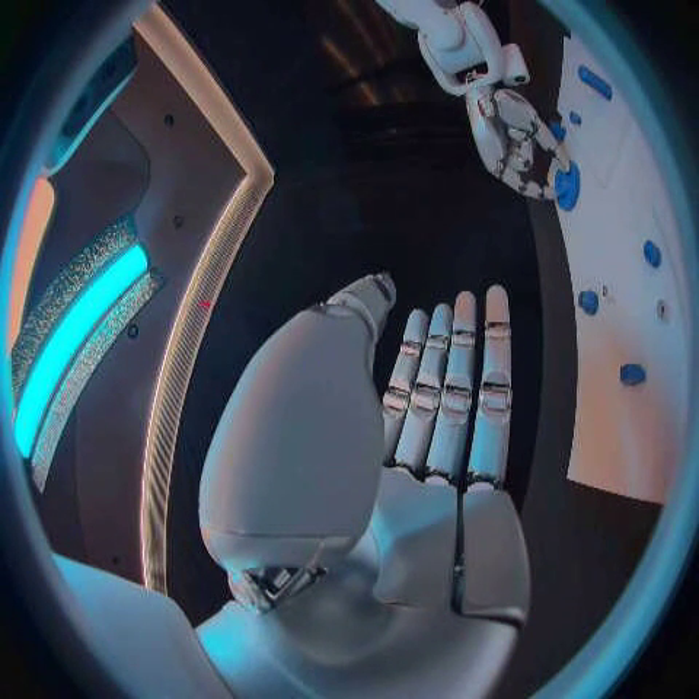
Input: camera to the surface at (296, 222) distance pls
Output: 1081mm from the camera.
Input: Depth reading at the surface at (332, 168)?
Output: Close to 1113mm.
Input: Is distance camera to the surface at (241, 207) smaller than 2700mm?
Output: yes
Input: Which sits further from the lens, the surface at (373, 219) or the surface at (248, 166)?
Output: The more distant is the surface at (248, 166).
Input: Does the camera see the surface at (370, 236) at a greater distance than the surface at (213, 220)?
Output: no
